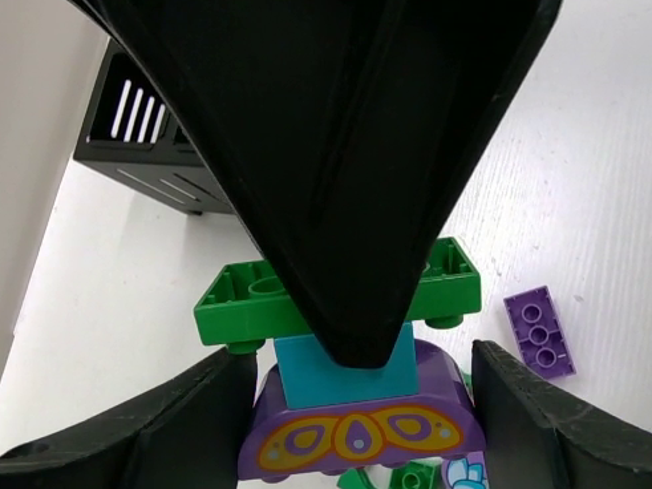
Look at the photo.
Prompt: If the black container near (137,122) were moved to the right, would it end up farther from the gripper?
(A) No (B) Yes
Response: (A) No

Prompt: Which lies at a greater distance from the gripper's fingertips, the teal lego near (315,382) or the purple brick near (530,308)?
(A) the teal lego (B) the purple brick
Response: (B) the purple brick

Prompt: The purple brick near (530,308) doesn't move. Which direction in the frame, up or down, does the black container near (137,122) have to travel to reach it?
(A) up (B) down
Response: (B) down

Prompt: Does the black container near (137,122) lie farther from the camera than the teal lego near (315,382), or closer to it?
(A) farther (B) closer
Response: (A) farther

